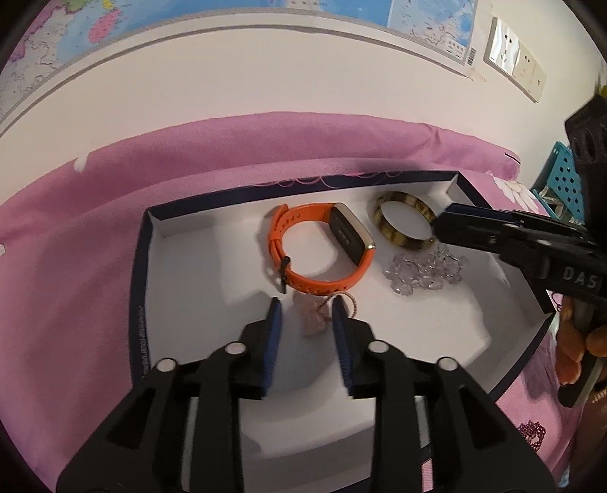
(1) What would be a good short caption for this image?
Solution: Gripper reaching into a box of accessories
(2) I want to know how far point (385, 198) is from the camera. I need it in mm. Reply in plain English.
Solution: The depth is 194 mm.
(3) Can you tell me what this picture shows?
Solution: A black gripper reaches over an open white box with a dark rim that holds an orange-strapped watch, a gold-coloured bangle and some small clear and pinkish trinkets, all set on pink fabric.
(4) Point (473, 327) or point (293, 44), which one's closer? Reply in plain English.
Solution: I'd say point (473, 327).
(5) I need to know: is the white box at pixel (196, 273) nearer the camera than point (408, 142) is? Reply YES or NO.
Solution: YES
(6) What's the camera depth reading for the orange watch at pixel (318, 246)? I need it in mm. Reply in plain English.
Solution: 160 mm, roughly.
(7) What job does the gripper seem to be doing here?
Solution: Picking up or placing small accessories in a box
